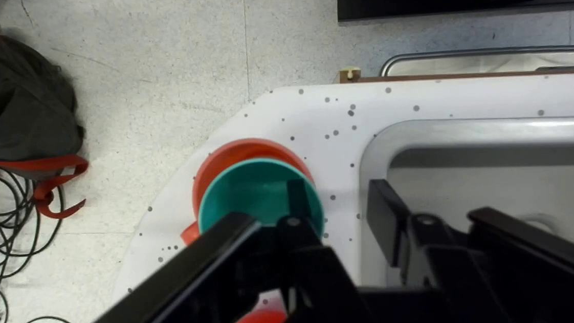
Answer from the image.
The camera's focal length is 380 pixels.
<question>In this photo, does the grey sink seen at [463, 132] lie less than 300mm from the point the shot was taken from?
Options: No | Yes</question>
<answer>Yes</answer>
<question>please estimate depth for the surface at [85, 199]
Options: 835mm | 1458mm | 2544mm | 479mm</question>
<answer>835mm</answer>
<question>How much distance separates the camera from the surface at [400, 128]?
Options: 98mm | 203mm</question>
<answer>203mm</answer>
<question>Depth estimate for the surface at [289, 30], please.
Options: 749mm | 1273mm</question>
<answer>749mm</answer>
<question>Estimate depth: the surface at [112, 116].
Options: 806mm | 123mm | 231mm | 431mm</question>
<answer>806mm</answer>
<question>Can you tell how far the surface at [139, 185] is from the camera?
Options: 1239mm | 819mm</question>
<answer>819mm</answer>
<question>Could you estimate how far the surface at [446, 42] is from the camera?
Options: 418mm | 722mm</question>
<answer>722mm</answer>
